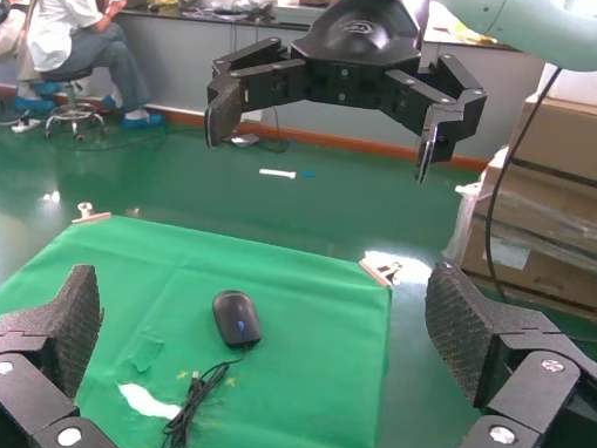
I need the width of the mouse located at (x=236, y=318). 0.058 meters.
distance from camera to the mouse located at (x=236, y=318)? 0.717 meters.
